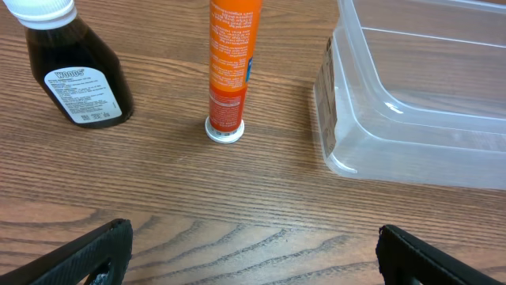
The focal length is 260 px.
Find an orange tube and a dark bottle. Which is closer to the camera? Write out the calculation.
Orange tube: pixel (234, 17), depth ~ 12.5 cm
Dark bottle: pixel (76, 67), depth ~ 15.8 cm
Comparison: 12.5 < 15.8
Closer: orange tube
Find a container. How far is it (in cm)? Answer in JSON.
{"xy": [409, 85], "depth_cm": 30.0}
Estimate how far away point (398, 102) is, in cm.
13.9
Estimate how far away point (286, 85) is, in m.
0.270
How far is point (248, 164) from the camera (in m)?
0.215
